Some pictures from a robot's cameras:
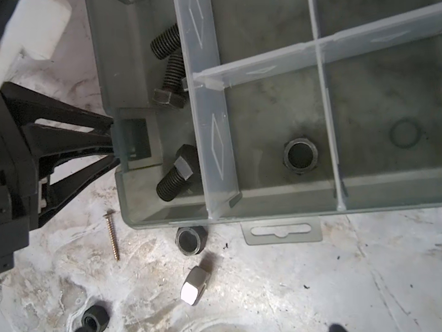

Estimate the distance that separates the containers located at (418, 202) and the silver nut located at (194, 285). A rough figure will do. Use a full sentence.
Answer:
The actual distance between the containers located at (418, 202) and the silver nut located at (194, 285) is close to 6 in.
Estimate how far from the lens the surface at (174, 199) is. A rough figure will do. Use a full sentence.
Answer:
Measured from the camera, the surface at (174, 199) is 9 in away.
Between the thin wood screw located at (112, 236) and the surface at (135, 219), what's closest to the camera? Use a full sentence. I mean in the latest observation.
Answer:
Between the thin wood screw located at (112, 236) and the surface at (135, 219), the lens is nearest to the surface at (135, 219).
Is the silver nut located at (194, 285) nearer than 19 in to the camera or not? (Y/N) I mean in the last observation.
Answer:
Y
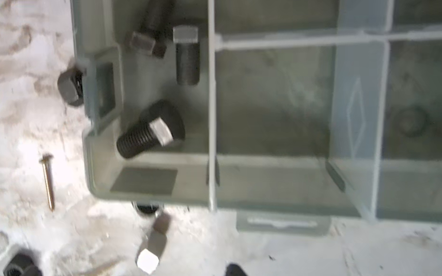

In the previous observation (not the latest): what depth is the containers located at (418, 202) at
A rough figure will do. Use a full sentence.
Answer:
The camera is separated from the containers located at (418, 202) by 5 in.
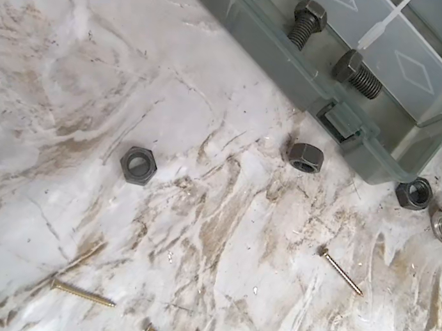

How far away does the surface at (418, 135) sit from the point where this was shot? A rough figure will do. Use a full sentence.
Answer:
The camera sees the surface at (418, 135) at a depth of 12 in.
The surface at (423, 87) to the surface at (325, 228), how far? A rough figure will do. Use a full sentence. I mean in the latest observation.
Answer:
The surface at (423, 87) and the surface at (325, 228) sit about 4 in from each other.
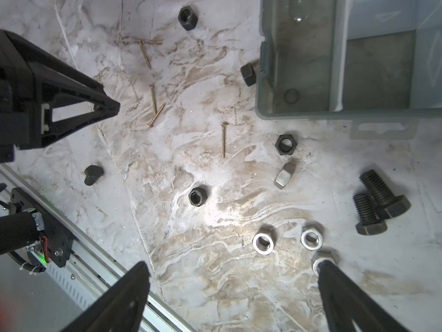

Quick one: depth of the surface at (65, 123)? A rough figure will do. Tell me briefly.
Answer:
The depth of the surface at (65, 123) is 8 in.
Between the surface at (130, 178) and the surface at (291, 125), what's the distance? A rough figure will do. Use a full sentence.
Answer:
A string stretched from the surface at (130, 178) to the surface at (291, 125) would measure 10 in.
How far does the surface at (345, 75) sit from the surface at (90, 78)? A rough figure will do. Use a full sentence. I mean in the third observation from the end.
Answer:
A straight line from the surface at (90, 78) to the surface at (345, 75) would be 5 in long.
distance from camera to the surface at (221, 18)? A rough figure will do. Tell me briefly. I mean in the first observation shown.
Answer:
The surface at (221, 18) sits 8 in from the camera.
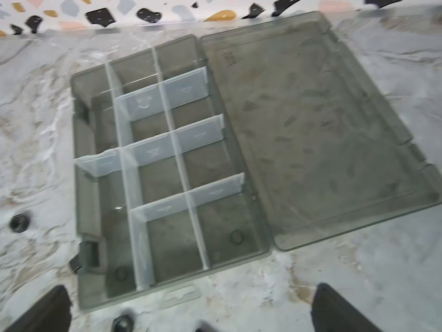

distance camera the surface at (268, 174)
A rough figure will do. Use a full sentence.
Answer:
The surface at (268, 174) appears at a camera distance of 13 in.
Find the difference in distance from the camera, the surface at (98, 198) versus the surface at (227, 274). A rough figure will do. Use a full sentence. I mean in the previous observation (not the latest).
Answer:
Along the optical axis, the surface at (98, 198) is offset behind the surface at (227, 274) by 4 in.
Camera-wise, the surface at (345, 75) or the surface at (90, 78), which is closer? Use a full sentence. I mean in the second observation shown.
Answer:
The nearer to the camera, of the surface at (345, 75) and the surface at (90, 78), is the surface at (90, 78).
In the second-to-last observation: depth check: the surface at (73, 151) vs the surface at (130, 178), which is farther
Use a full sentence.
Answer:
Between the surface at (73, 151) and the surface at (130, 178), the one lying at greater depth is the surface at (73, 151).
